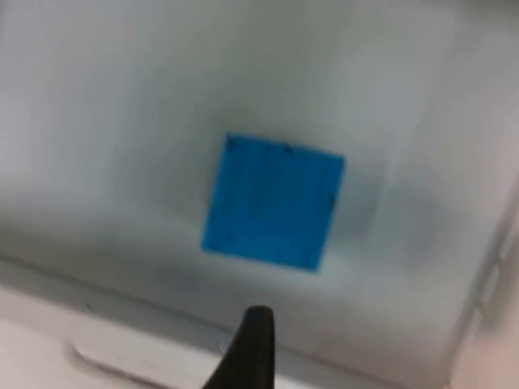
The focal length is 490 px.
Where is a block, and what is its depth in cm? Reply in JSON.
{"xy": [274, 201], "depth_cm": 19.5}
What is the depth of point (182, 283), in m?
0.255
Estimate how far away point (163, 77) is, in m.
0.262
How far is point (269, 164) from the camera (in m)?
0.194
